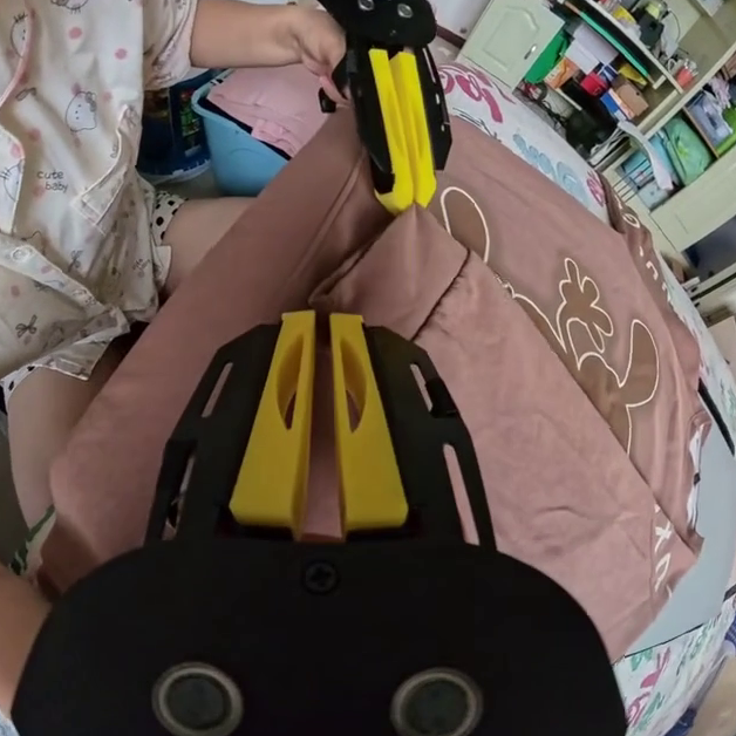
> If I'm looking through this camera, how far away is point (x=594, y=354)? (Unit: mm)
Around 386 millimetres.
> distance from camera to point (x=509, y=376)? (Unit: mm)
Around 310 millimetres.
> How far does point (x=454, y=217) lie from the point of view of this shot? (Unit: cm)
Around 34.5 centimetres.
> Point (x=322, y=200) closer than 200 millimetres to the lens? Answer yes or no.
No.
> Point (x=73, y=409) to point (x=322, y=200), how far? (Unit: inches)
Around 18.6 inches.
